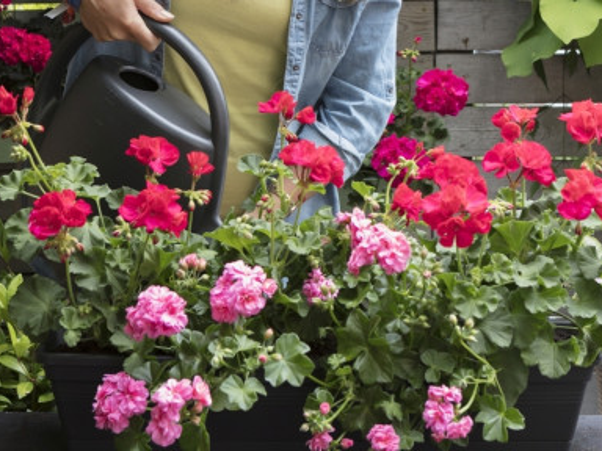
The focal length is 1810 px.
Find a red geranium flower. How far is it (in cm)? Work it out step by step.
Position in the image: (155, 210)
Opposite edges: (123, 204), (187, 216)
Apparent size = √((187 - 123)² + (216 - 204)²) = 65 px
Real size ≈ 8.0 cm
Distance from the camera = focal length × real size / apparent size = 1810 × 8.0 / 65 = 222.8 cm
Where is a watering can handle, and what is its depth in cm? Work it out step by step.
Position in the image: (171, 39)
Opposite edges: (47, 66), (226, 102)
Apparent size = √((226 - 47)² + (102 - 66)²) = 183 px
Real size ≈ 26.3 cm
Distance from the camera = focal length × real size / apparent size = 1810 × 26.3 / 183 = 260.1 cm
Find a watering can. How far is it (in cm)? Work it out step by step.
Position in the image: (130, 116)
Opposite edges: (38, 82), (226, 152)
Apparent size = √((226 - 38)² + (152 - 82)²) = 201 px
Real size ≈ 29.1 cm
Distance from the camera = focal length × real size / apparent size = 1810 × 29.1 / 201 = 262.0 cm
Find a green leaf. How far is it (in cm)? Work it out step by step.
Position in the image: (366, 348)
Opposite edges: (350, 315), (384, 382)
Apparent size = √((384 - 350)² + (382 - 315)²) = 75 px
Real size ≈ 9.4 cm
Distance from the camera = focal length × real size / apparent size = 1810 × 9.4 / 75 = 226.9 cm
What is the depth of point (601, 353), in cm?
233.7
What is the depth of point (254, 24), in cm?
297.1
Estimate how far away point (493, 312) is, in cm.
225.1
